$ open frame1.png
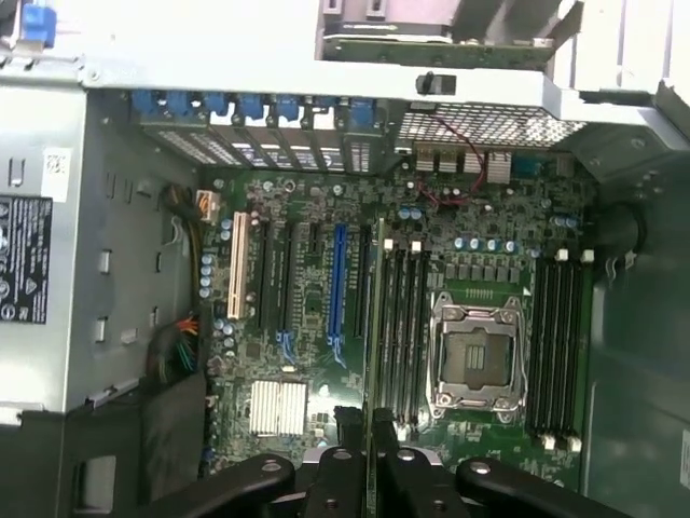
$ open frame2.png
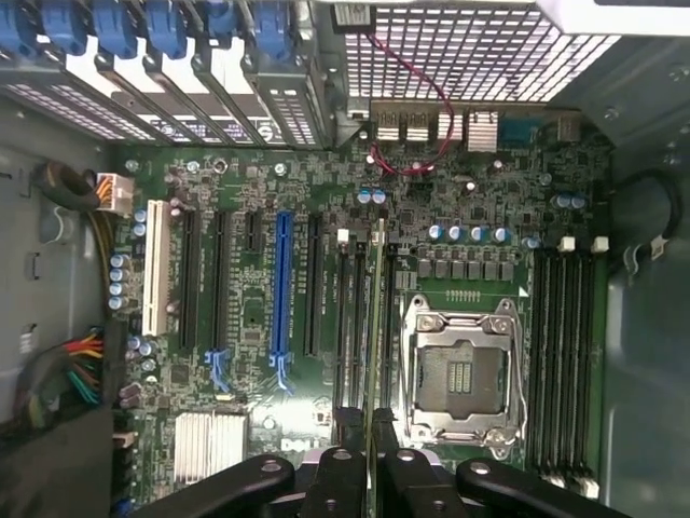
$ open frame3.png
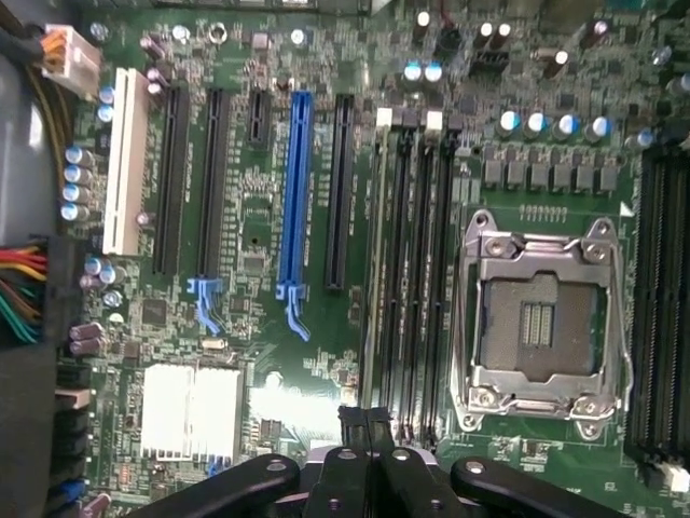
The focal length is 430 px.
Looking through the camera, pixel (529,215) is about 19.8 cm away.
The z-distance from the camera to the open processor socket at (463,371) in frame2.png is 26.9 cm.
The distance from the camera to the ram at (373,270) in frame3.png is 20.0 cm.
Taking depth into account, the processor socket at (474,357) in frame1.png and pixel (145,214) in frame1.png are 26.8 cm apart.
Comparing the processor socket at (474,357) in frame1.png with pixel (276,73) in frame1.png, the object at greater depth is the processor socket at (474,357) in frame1.png.
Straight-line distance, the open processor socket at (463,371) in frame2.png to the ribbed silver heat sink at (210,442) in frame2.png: 16.7 cm.
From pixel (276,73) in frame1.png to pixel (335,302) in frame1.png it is 18.8 cm.
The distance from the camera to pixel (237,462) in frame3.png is 20.2 cm.
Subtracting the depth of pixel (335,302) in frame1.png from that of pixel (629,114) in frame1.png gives -13.2 cm.
